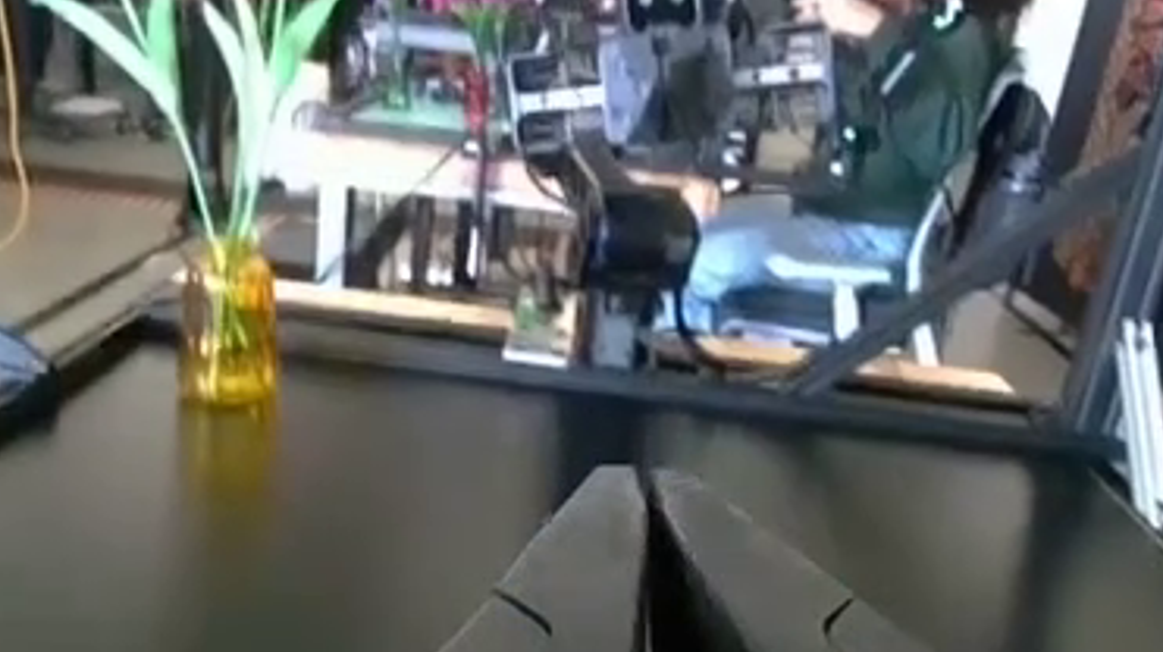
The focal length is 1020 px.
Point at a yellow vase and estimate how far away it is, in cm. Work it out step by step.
Location: (227, 368)
Edge pixels: (228, 239), (228, 405)
Size in pixels = 405 - 239 = 166 px
Actual size ~ 11.0 cm
Depth = focal length * actual size / size in pixels = 1020 * 11.0 / 166 = 67.6 cm
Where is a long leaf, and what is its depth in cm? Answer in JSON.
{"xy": [123, 51], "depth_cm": 62.9}
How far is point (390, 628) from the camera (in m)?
0.469
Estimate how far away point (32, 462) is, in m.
0.576
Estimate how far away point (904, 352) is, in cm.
93.5
